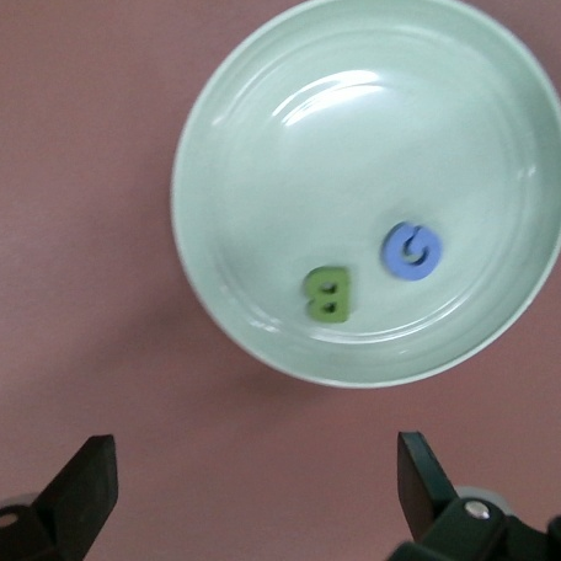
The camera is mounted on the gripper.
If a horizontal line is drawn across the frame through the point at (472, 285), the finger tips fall below it.
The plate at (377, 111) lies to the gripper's right.
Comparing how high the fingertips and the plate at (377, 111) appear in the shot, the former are lower.
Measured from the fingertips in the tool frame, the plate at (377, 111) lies 5.7 cm to the right, 13.0 cm up and 9.4 cm forward.
